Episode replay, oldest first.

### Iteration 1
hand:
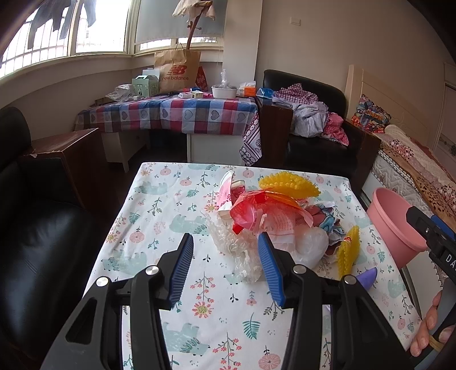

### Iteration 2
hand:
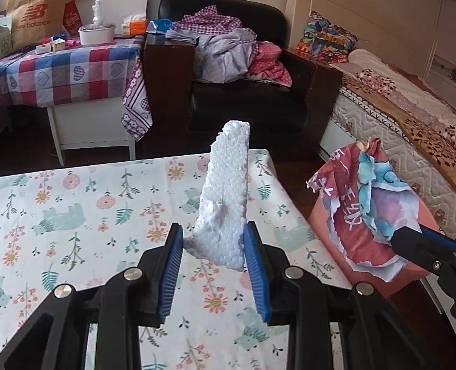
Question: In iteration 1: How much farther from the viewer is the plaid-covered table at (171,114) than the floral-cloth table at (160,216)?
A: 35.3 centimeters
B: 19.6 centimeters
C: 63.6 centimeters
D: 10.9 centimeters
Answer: C

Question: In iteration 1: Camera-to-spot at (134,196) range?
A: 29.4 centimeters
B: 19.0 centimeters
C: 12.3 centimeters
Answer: A

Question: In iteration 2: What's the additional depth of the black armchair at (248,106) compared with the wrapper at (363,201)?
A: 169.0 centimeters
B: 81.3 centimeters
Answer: B

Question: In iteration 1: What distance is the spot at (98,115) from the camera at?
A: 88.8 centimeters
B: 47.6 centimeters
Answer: A

